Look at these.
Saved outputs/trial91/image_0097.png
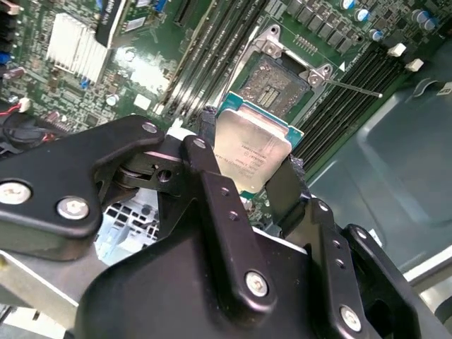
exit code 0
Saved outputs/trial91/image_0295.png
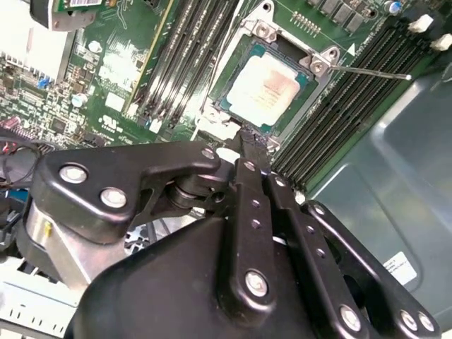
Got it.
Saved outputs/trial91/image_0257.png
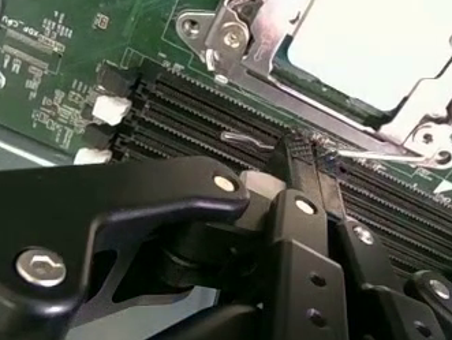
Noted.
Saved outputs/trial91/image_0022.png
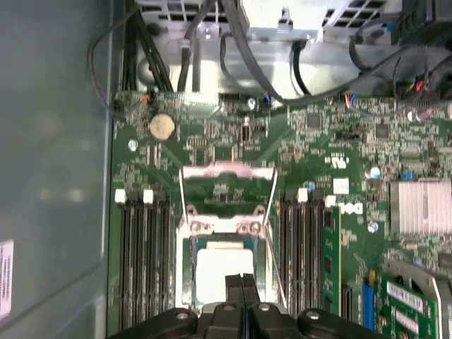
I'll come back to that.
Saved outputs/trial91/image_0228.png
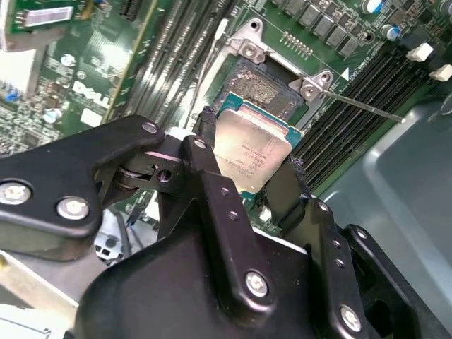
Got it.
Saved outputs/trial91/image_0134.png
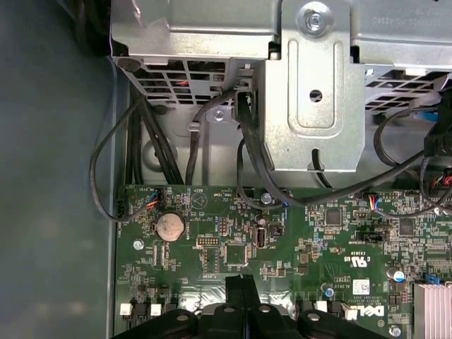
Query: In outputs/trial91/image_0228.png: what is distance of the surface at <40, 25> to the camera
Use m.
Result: 0.126 meters
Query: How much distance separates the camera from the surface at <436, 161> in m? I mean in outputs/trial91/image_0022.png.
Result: 0.231 meters
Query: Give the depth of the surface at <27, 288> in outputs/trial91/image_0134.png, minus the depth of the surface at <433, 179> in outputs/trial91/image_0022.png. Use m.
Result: -0.115 meters
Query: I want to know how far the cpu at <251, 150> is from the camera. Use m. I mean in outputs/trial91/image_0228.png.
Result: 0.147 meters
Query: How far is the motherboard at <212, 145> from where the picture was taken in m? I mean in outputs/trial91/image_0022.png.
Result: 0.226 meters
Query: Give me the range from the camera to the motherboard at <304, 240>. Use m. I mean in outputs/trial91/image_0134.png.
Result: 0.211 meters
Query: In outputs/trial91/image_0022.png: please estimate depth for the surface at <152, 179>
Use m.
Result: 0.222 meters
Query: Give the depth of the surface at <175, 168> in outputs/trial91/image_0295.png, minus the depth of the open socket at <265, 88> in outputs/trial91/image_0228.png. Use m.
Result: -0.088 meters
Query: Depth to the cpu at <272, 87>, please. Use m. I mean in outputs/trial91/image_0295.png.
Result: 0.202 meters
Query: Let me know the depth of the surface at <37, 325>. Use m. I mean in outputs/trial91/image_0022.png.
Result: 0.135 meters
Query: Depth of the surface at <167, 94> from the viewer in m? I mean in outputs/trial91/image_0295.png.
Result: 0.213 meters
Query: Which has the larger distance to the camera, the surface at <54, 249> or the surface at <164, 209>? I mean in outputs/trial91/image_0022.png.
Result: the surface at <164, 209>
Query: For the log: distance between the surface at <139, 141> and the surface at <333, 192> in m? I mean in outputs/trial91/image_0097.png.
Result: 0.209 meters
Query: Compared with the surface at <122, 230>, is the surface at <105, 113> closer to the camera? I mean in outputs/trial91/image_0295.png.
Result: no
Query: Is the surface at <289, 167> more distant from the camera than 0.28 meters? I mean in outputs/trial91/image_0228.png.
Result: no
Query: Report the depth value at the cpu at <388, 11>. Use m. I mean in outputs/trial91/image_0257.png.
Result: 0.152 meters
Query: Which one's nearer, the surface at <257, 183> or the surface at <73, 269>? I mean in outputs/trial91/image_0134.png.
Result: the surface at <73, 269>
